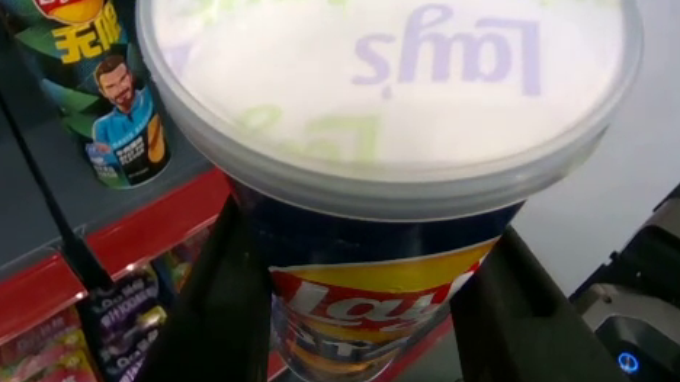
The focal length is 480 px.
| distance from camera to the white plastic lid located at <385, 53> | 6.0 cm. |
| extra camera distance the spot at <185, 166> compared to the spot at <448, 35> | 30.1 cm. |
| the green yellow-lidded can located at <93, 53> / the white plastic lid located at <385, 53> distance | 27.4 cm. |
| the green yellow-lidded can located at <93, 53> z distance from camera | 27.7 cm. |
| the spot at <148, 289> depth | 72.2 cm. |
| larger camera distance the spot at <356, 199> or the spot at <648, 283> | The spot at <648, 283>. |
